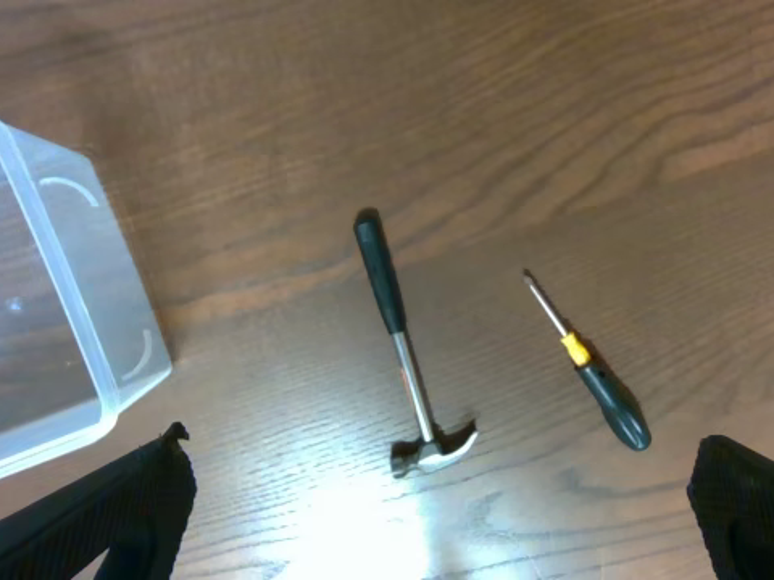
the container @ 45,348 side relative to gripper (left/right):
left
forward reach from fingertips to the hammer @ 429,453:
0.22 m
left/right shift for the screwdriver @ 623,416:
0.13 m to the right
the metal rod @ 403,348 side relative to gripper (left/right):
left
